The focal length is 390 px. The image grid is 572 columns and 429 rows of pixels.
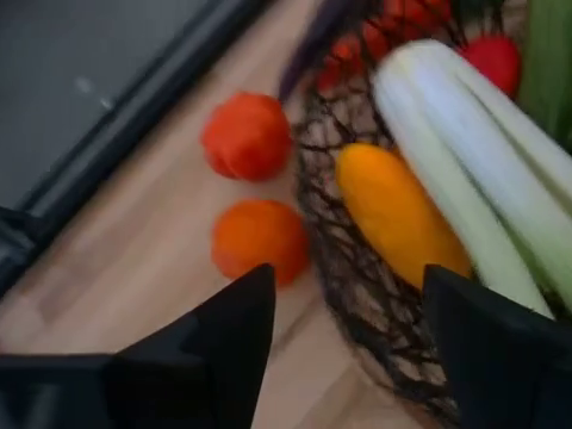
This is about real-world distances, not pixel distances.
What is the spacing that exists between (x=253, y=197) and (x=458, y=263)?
191mm

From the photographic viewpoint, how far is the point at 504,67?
0.234 meters

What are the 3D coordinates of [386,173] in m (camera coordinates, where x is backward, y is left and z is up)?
(-0.223, -0.059, 0.024)

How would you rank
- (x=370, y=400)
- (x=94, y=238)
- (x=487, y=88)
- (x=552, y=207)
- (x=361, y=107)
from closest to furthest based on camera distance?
(x=552, y=207), (x=487, y=88), (x=370, y=400), (x=361, y=107), (x=94, y=238)

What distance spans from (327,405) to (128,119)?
0.317 metres

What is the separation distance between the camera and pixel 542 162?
0.169 m

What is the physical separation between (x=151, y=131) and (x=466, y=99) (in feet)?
1.007

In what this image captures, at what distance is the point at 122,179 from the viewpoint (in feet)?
1.292

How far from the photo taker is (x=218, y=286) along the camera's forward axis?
33.5 cm

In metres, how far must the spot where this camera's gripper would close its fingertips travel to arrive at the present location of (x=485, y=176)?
0.113

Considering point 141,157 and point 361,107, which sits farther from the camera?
point 141,157

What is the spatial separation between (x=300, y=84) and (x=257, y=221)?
0.156 m

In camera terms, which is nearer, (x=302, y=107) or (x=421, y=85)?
(x=421, y=85)

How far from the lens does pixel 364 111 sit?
33.3 cm

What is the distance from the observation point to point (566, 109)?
8.62 inches

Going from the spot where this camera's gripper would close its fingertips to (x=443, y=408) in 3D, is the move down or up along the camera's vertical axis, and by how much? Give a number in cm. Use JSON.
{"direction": "down", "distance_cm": 6.6}

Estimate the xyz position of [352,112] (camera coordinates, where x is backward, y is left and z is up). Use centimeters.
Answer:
(-33.5, -5.8, 8.9)

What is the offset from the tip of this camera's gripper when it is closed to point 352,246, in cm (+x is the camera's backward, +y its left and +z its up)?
(-14.9, -2.5, -0.1)

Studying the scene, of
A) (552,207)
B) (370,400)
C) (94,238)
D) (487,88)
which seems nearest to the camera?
(552,207)

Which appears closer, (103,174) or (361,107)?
(361,107)

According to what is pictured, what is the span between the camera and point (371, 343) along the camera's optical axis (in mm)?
181

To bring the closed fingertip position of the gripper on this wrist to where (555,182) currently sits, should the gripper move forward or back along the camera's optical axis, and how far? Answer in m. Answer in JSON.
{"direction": "forward", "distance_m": 0.055}

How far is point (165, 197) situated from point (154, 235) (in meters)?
0.037

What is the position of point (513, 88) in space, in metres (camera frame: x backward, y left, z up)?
(-0.233, -0.144, 0.080)

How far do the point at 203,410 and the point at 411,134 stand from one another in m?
0.188

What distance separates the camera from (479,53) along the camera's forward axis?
0.795 ft

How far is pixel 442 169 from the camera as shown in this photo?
0.647ft
